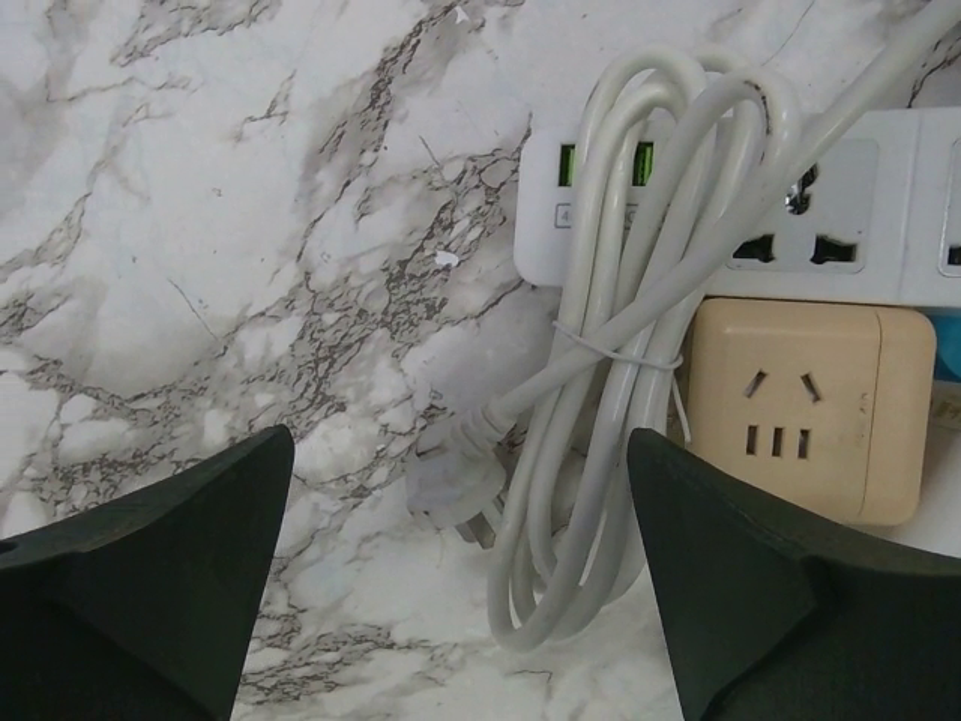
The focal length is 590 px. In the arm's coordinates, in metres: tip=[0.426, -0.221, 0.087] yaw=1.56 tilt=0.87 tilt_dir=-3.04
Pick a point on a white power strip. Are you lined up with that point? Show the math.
White power strip: pixel (865, 232)
Where the gripper would land if it went straight down: (480, 425)
Error right in the image ≈ 0.102 m
Error up in the image ≈ 0.054 m
Image right, in the arm's axes = (cos(yaw), sin(yaw)) = (cos(1.56), sin(1.56)) = (0.011, 1.000)
Image up, in the arm's axes = (-sin(yaw), cos(yaw)) = (-1.000, 0.011)
Move = error right * image right + error up * image up = 0.102 * (0.011, 1.000) + 0.054 * (-1.000, 0.011) = (-0.053, 0.103) m
Target = tip + move = (0.426, -0.221) + (-0.053, 0.103) = (0.373, -0.118) m
Distance to move = sqrt((-0.053)^2 + 0.103^2) = 0.116 m
Lined up (within 0.02 m)? 0.116 >= 0.02, so no
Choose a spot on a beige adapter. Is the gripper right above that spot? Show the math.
Beige adapter: pixel (808, 394)
Where the gripper would land if it went straight down: (480, 425)
Error right in the image ≈ 0.087 m
Error up in the image ≈ 0.012 m
Image right, in the arm's axes = (cos(yaw), sin(yaw)) = (cos(1.56), sin(1.56)) = (0.011, 1.000)
Image up, in the arm's axes = (-sin(yaw), cos(yaw)) = (-1.000, 0.011)
Move = error right * image right + error up * image up = 0.087 * (0.011, 1.000) + 0.012 * (-1.000, 0.011) = (-0.011, 0.087) m
Target = tip + move = (0.426, -0.221) + (-0.011, 0.087) = (0.415, -0.134) m
Distance to move = sqrt((-0.011)^2 + 0.087^2) = 0.088 m
Lined up (within 0.02 m)? 0.088 >= 0.02, so no
